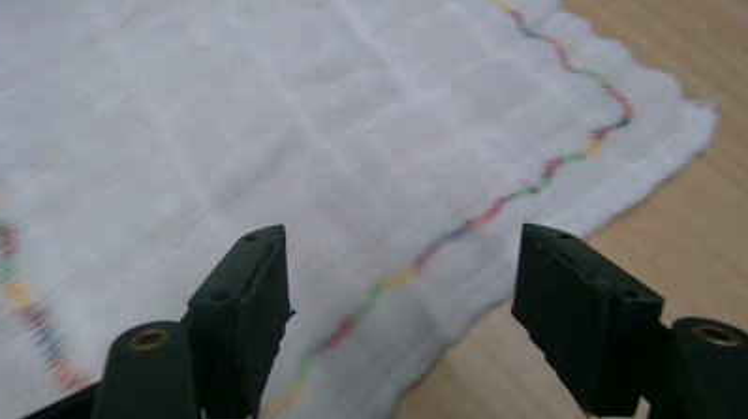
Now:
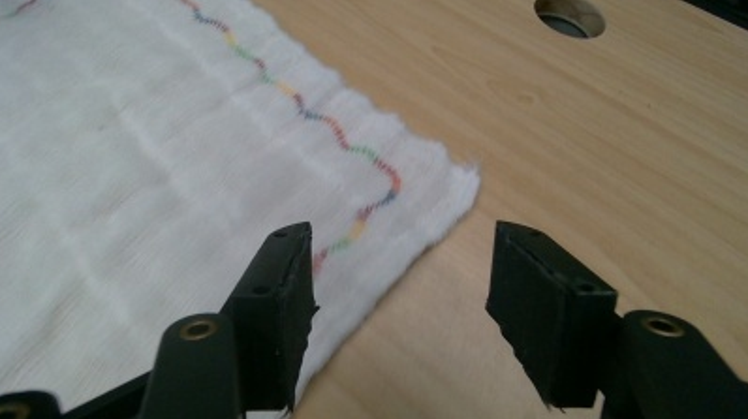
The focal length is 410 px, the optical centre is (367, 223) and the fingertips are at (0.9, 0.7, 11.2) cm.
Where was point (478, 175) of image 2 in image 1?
[714, 113]
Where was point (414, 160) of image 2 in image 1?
[645, 89]
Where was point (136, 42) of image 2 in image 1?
out of view
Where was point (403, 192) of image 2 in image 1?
[637, 119]
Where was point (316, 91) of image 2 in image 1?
[534, 10]
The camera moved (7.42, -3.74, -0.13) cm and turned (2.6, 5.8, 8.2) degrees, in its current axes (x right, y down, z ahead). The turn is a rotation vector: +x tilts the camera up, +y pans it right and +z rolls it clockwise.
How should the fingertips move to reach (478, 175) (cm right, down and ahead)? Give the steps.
In image 1: (714, 113)
Lens distortion: small
Without the rotation = (714, 113) rotated by (-2.6, -5.8, -8.2) degrees = (629, 99)
Shift in x = 629 - 478 = 151 px
Pixels from centre = 629 - 367 = 262 px
Depth = (focal length * move right - pixels from centre * move ahead) / shift = (410 * 7.42 - 262 * (-0.13)) / 151 = (3042.2 - (-34.06)) / 151 = 3076.26 / 151 = 20.4 cm
Right of the camera = (x - centre x) * depth / focal length = (478 - 367) * 20.4 / 410 = 5.5 cm
Down from the camera = (y - centre y) * depth / focal length = (175 - 223) * 20.4 / 410 = -2.4 cm
From the fingertips = (right, down, depth) - fingertips = (5.5, -2.4, 20.4) - (0.9, 0.7, 11.2) = (4.6, -3.1, 9.2) cm
Would closing now pinch that exact spot? no
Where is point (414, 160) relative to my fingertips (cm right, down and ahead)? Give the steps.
In image 1: (645, 89)
Lens distortion: small
Without the rotation = (645, 89) rotated by (-2.6, -5.8, -8.2) degrees = (566, 84)
Shift in x = 566 - 414 = 152 px
Pixels from centre = 566 - 367 = 199 px
Depth = (focal length * move right - pixels from centre * move ahead) / shift = (410 * 7.42 - 199 * (-0.13)) / 152 = (3042.2 - (-25.87)) / 152 = 3068.07 / 152 = 20.2 cm
Right of the camera = (x - centre x) * depth / focal length = (414 - 367) * 20.2 / 410 = 2.3 cm
Down from the camera = (y - centre y) * depth / focal length = (160 - 223) * 20.2 / 410 = -3.1 cm
From the fingertips = (right, down, depth) - fingertips = (2.3, -3.1, 20.2) - (0.9, 0.7, 11.2) = (1.4, -3.8, 9.0) cm
Would closing now pinch that exact spot? no
